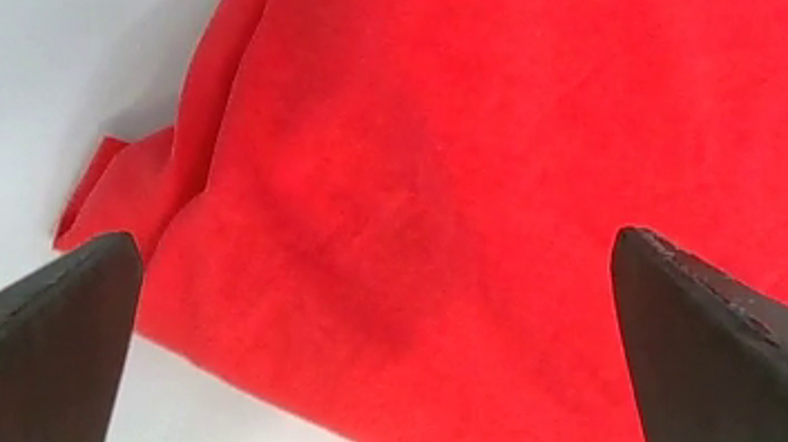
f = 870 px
**How much further along its pointing direction must the tool tip go to reach the level of the red cloth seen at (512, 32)? No need to be exact.**
The forward distance from the fingertips along the tool axis to the red cloth is 5 in.

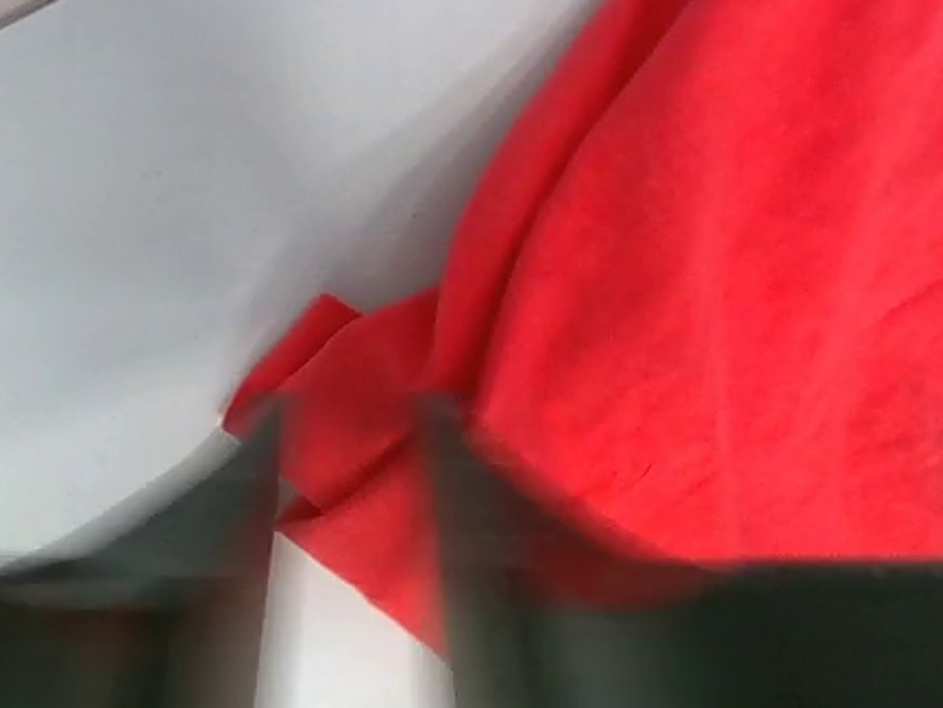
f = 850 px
**How much further along its pointing direction must the tool tip go to reach the level of the red cloth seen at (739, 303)? No need to be exact.**
The forward distance from the fingertips along the tool axis to the red cloth is 2 in.

